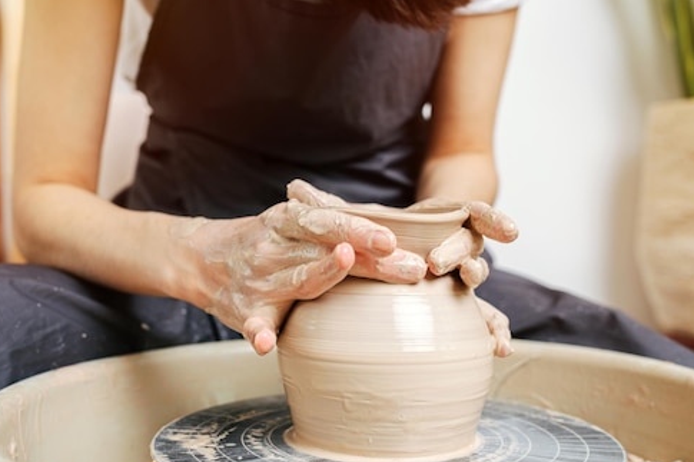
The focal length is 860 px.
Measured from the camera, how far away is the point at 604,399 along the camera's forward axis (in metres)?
1.03

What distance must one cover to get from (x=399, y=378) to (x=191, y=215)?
0.68 m

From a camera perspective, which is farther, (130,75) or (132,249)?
(130,75)

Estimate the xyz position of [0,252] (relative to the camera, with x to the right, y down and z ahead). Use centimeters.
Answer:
(-97, 6, 239)

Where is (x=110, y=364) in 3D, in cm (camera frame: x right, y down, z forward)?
(-26, 15, 95)

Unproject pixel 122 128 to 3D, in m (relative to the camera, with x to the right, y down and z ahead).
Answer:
(-0.48, -0.22, 1.83)

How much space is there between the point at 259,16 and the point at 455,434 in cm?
68

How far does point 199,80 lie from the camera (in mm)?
1292

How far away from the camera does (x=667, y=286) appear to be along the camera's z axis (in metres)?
2.08

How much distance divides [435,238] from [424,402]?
14 cm

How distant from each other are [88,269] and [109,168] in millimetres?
847

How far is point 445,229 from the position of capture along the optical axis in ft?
2.53

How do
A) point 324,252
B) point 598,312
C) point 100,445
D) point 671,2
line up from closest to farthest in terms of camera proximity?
point 324,252, point 100,445, point 598,312, point 671,2

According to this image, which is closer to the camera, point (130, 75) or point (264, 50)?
point (264, 50)

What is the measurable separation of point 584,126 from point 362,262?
1.72 metres

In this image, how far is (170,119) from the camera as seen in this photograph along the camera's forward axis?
138 centimetres

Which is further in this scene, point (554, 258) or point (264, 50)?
point (554, 258)

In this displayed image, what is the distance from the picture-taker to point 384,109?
52.6 inches

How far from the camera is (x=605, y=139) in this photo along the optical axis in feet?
7.63

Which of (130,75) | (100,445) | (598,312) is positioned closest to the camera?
(100,445)

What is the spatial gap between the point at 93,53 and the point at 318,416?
0.61m

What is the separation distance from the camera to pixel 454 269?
0.80m

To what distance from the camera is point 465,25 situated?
4.43 ft
